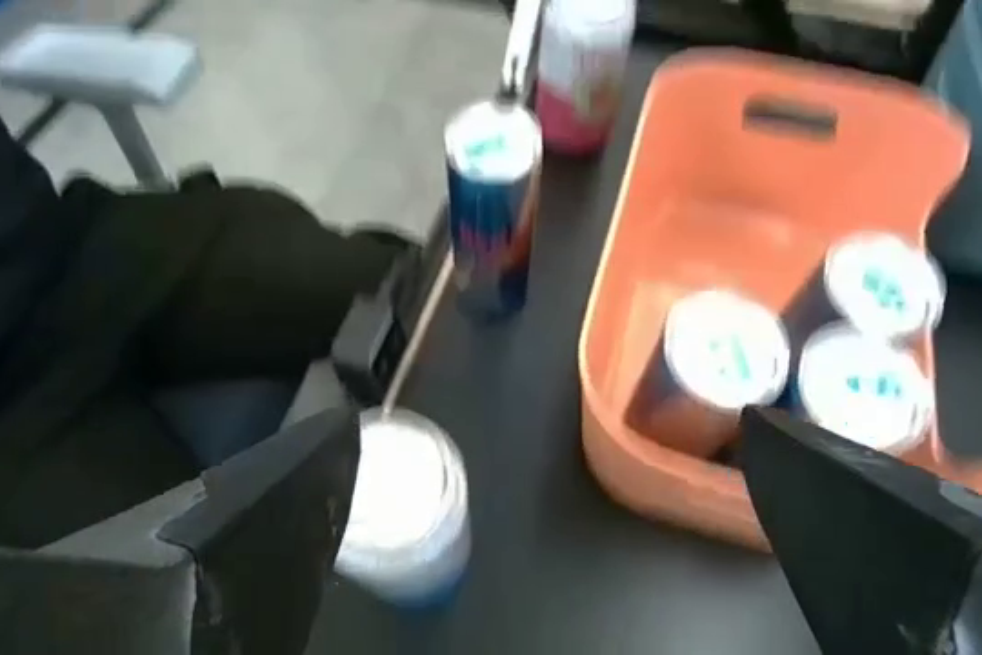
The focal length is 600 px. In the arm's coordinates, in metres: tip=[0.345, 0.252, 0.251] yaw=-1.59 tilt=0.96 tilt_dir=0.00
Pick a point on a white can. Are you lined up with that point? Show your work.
White can: at (402, 492)
Going straight down, the gripper lands at: (522, 627)
Offset right in the image ≈ -0.048 m
Offset up in the image ≈ 0.032 m
Image right, in the arm's axes = (cos(yaw), sin(yaw)) = (cos(-1.59), sin(-1.59)) = (-0.019, -1.000)
Image up, in the arm's axes = (-sin(yaw), cos(yaw)) = (1.000, -0.019)
Move = offset right × image right + offset up × image up = -0.048 × (-0.019, -1.000) + 0.032 × (1.000, -0.019) = (0.033, 0.047) m
Goal = tip + move = (0.345, 0.252) + (0.033, 0.047) = (0.378, 0.299) m
Distance to move = √(0.033² + 0.047²) = 0.057 m
Lined up (within 0.02 m)? 0.057 ≥ 0.02, so no
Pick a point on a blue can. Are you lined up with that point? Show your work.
Blue can: at (493, 182)
Going straight down, the gripper lands at: (522, 627)
Offset right in the image ≈ -0.011 m
Offset up in the image ≈ 0.193 m
Image right, in the arm's axes = (cos(yaw), sin(yaw)) = (cos(-1.59), sin(-1.59)) = (-0.019, -1.000)
Image up, in the arm's axes = (-sin(yaw), cos(yaw)) = (1.000, -0.019)
Move = offset right × image right + offset up × image up = -0.011 × (-0.019, -1.000) + 0.193 × (1.000, -0.019) = (0.193, 0.007) m
Goal = tip + move = (0.345, 0.252) + (0.193, 0.007) = (0.538, 0.259) m
Distance to move = √(0.193² + 0.007²) = 0.193 m
Lined up (within 0.02 m)? 0.193 ≥ 0.02, so no
